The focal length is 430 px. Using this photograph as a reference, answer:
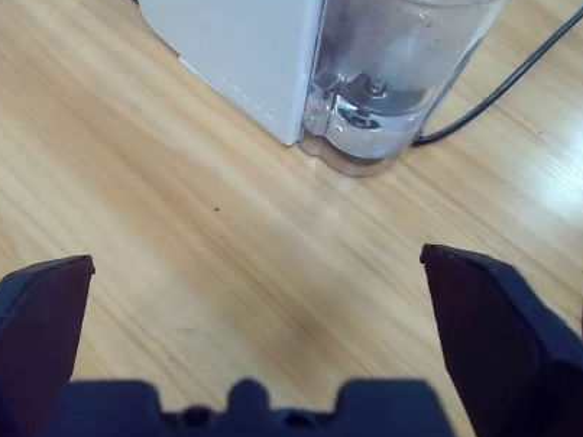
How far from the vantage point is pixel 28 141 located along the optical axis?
0.325 m

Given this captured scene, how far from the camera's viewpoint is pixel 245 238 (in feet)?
1.006

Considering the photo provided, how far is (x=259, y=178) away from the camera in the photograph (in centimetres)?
32.9

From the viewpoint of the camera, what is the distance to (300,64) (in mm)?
270

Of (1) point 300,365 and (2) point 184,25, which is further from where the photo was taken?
(2) point 184,25

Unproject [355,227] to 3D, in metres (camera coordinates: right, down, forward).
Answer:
(0.045, 0.007, 0.318)

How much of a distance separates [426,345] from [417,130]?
145 millimetres

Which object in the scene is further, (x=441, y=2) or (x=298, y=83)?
(x=298, y=83)

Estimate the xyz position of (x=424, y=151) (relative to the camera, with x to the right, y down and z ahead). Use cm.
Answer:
(10.1, -5.0, 35.2)

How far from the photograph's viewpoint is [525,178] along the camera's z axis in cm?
34.9

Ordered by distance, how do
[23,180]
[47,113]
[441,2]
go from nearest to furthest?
[441,2] → [23,180] → [47,113]

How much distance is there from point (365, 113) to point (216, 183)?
0.378ft

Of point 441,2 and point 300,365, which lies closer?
point 441,2

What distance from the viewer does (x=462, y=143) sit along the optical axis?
0.358 metres

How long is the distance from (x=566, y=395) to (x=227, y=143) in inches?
11.66

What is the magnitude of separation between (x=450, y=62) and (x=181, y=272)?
20.1cm

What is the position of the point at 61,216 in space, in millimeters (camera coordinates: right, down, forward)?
(-167, -3, 301)

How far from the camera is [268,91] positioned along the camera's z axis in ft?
1.015

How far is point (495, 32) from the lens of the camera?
411 millimetres

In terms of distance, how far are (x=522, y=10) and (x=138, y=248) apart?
1.279 feet

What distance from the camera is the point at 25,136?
0.327 meters

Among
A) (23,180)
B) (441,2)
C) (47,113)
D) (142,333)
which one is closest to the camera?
(441,2)
